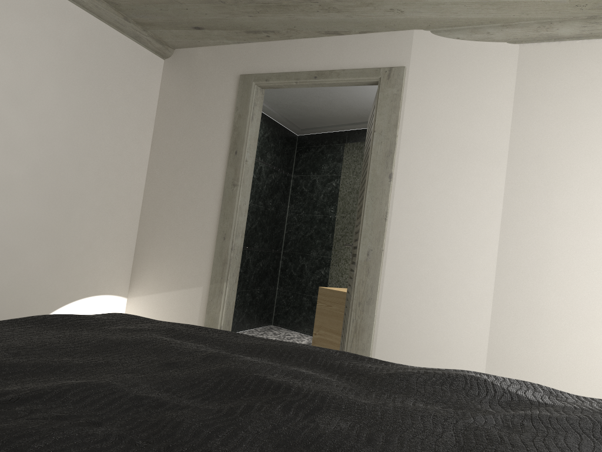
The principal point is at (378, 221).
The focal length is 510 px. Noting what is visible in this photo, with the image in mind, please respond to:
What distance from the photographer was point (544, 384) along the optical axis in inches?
125

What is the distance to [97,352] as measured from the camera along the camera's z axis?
1.41 meters

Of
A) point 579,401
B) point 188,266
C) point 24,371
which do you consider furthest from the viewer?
point 188,266

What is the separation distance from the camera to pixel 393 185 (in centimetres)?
360

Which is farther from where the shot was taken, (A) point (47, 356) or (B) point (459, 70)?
(B) point (459, 70)

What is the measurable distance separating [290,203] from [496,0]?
4926mm

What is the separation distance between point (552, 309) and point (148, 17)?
3.70 meters

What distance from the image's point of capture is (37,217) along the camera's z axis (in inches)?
142

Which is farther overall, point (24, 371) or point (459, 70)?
point (459, 70)

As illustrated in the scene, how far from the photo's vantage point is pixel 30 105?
11.4 feet

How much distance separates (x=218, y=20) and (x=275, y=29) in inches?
17.1

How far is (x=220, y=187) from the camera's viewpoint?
13.9 feet

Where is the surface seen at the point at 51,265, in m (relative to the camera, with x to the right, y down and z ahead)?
(-2.39, 0.31, 3.75)

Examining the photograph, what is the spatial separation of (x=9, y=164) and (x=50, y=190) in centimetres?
36

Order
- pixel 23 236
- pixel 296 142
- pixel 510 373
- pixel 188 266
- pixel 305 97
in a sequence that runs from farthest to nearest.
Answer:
pixel 296 142
pixel 305 97
pixel 188 266
pixel 23 236
pixel 510 373

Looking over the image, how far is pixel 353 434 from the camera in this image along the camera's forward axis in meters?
0.99

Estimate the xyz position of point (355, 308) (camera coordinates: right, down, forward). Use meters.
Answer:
(-0.16, 0.60, 3.60)

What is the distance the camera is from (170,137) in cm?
455

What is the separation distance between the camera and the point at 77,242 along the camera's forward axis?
3.96 m

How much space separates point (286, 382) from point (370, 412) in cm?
26

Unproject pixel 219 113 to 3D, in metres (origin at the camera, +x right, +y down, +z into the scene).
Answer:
(-1.34, -0.92, 4.35)

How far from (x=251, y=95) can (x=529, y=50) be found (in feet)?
7.18

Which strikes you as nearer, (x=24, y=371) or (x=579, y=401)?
(x=24, y=371)
